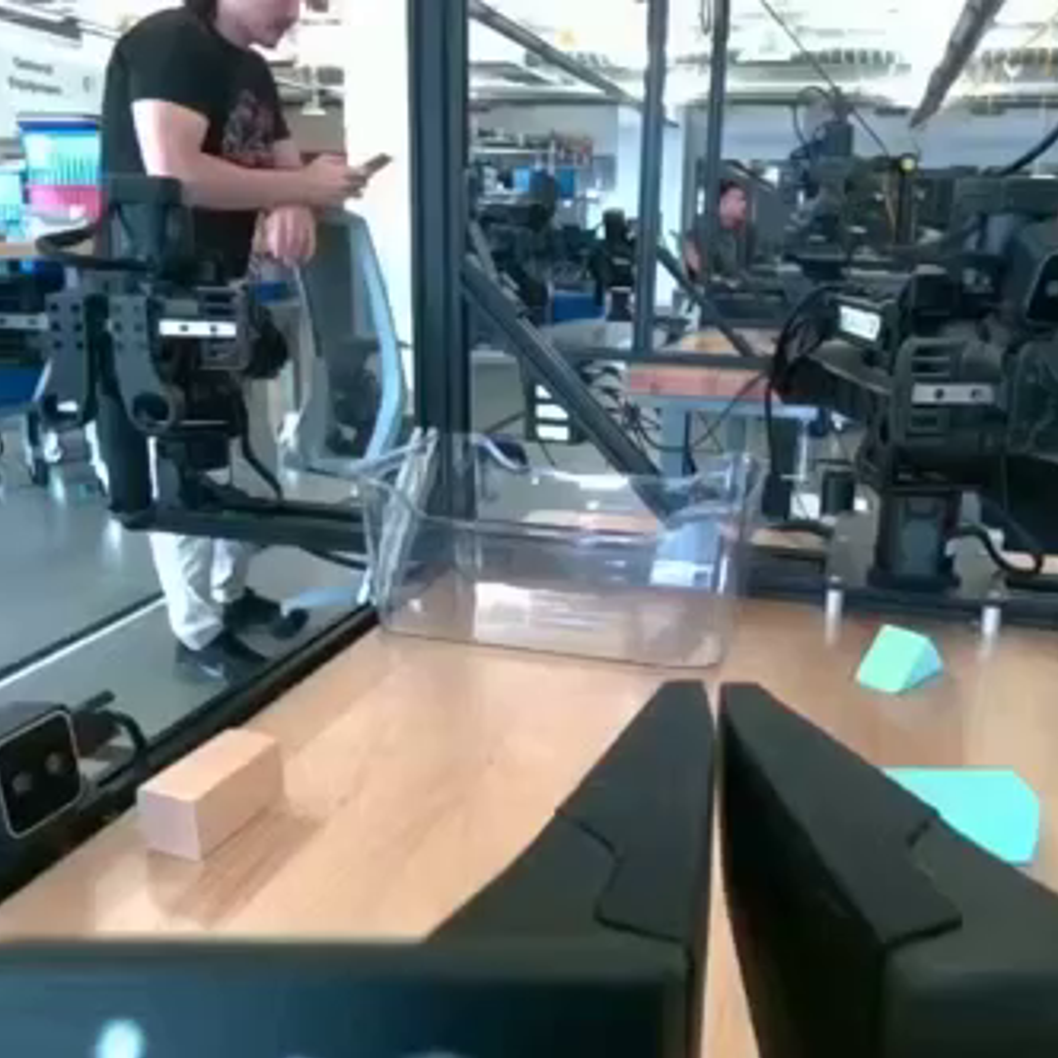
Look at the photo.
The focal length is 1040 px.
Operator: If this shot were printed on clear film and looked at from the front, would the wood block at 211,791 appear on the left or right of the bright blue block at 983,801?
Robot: left
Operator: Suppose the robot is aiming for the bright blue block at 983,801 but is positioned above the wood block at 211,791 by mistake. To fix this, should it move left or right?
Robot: right
